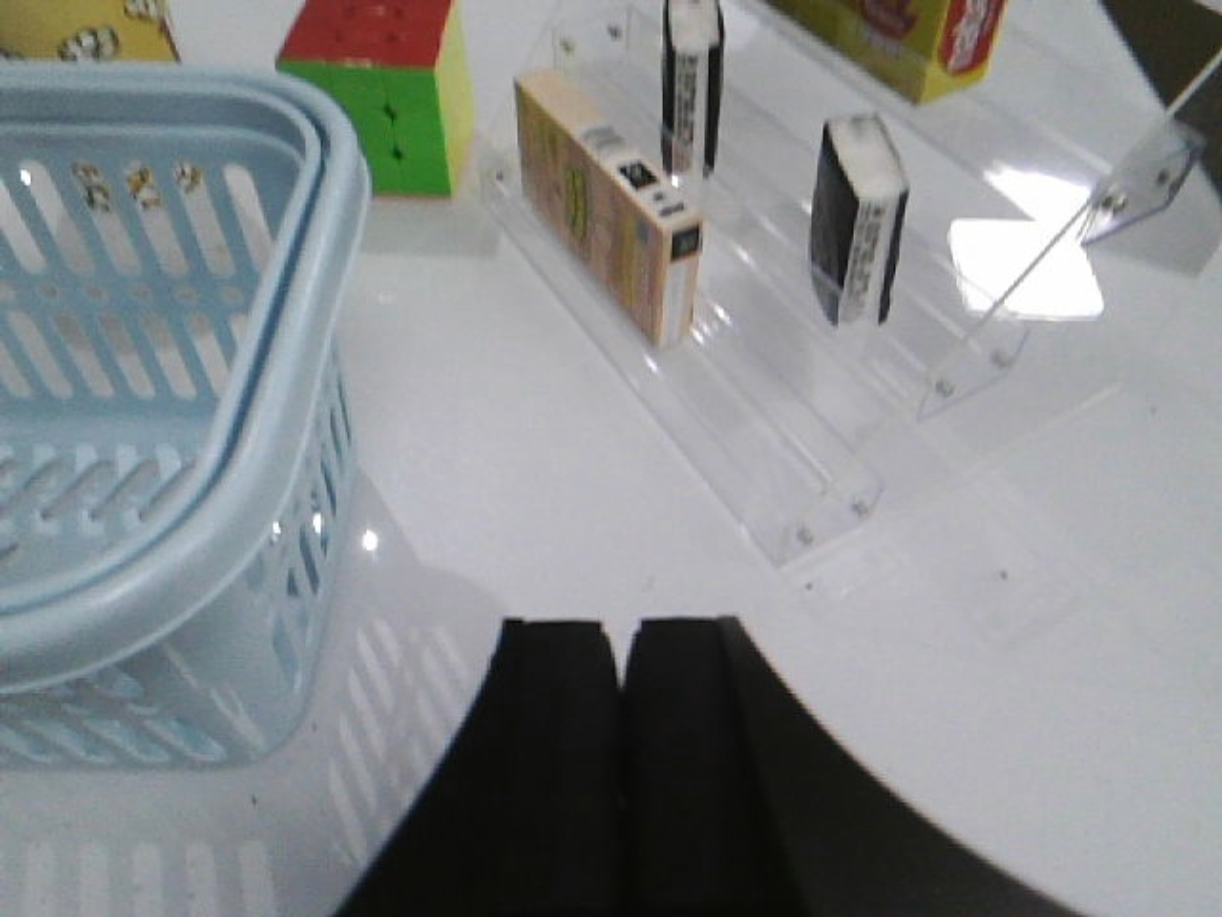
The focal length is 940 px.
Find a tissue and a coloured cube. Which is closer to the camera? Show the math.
Tissue: pixel (858, 218), depth ≈ 36.6 cm
Coloured cube: pixel (384, 86), depth ≈ 52.1 cm
Compare the depths: 36.6 < 52.1
Closer to the camera: tissue
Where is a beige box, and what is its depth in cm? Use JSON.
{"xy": [608, 201], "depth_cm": 47.1}
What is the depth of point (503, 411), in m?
0.480
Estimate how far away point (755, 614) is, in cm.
41.1
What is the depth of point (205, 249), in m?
0.384
